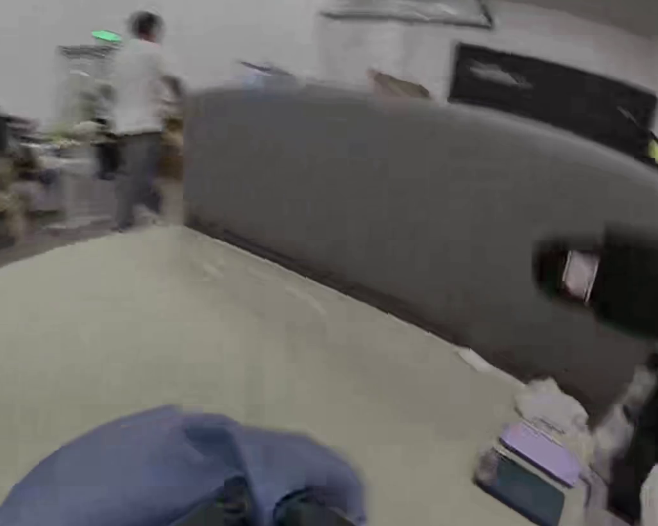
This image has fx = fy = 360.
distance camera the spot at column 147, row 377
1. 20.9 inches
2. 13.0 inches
1. 20.9 inches
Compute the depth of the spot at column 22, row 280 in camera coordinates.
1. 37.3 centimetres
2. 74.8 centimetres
2. 74.8 centimetres
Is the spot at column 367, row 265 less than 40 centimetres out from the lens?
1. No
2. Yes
1. No
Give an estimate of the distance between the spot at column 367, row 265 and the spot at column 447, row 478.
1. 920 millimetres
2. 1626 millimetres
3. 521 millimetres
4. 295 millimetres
3. 521 millimetres
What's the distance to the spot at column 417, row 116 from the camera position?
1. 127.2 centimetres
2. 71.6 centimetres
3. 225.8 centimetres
2. 71.6 centimetres
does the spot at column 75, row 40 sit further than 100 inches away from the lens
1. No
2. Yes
2. Yes
